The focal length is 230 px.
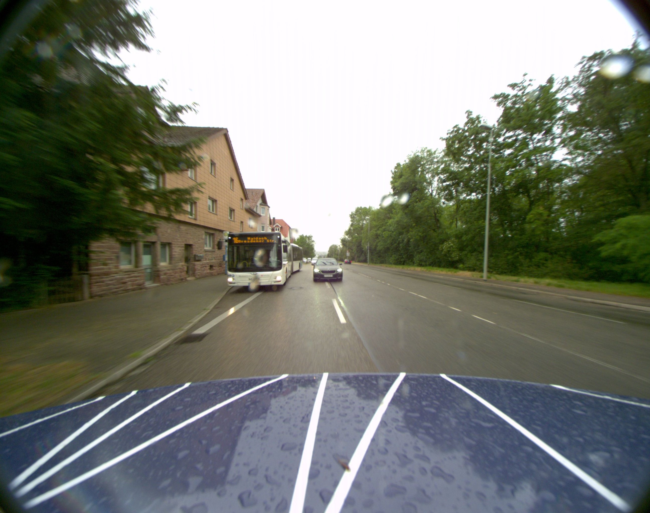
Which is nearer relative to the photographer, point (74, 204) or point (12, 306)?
point (74, 204)

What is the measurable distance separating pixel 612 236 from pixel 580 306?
5462mm

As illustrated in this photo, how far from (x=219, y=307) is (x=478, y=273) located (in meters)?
19.4

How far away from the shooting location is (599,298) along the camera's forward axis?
9256 millimetres

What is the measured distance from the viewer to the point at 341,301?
27.4 ft

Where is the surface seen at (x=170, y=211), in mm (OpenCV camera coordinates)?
(-4047, -1241, 5936)

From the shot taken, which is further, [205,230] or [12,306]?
[205,230]

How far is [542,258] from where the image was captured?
1573 centimetres

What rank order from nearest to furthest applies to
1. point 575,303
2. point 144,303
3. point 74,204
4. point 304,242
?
1. point 74,204
2. point 144,303
3. point 575,303
4. point 304,242

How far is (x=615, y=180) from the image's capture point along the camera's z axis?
1518 cm

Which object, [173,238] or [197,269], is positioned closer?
[173,238]

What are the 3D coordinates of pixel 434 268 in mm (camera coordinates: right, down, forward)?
(11964, 1080, 25174)

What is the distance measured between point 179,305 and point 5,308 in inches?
143

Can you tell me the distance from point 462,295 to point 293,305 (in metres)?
6.92

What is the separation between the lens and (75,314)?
6202 mm

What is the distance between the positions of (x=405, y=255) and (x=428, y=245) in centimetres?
681

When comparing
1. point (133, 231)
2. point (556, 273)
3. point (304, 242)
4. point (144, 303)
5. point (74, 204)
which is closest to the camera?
point (74, 204)

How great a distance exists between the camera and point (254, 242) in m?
10.4

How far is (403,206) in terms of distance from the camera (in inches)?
1087

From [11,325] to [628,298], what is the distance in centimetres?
1957

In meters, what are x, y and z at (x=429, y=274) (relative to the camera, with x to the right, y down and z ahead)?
(9.58, 1.45, 21.06)

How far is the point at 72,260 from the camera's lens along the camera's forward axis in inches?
272

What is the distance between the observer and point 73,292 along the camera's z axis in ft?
24.5
